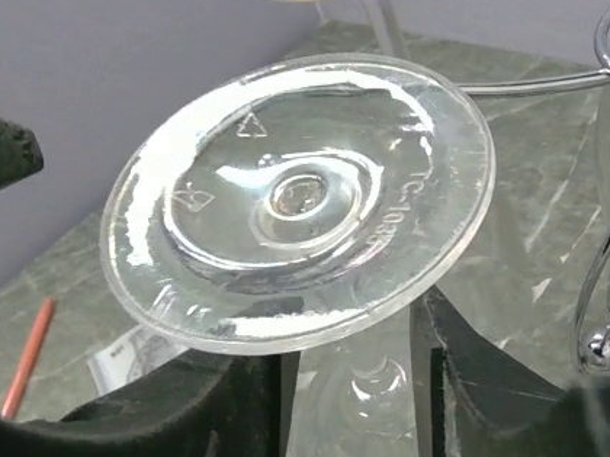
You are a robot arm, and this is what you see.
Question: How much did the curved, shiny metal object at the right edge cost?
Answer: The photo cannot show its price.

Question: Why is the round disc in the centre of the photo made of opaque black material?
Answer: It is not; the disc is clear and transparent.

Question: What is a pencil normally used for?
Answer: Writing or drawing.

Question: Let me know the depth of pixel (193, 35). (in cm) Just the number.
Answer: 80.3

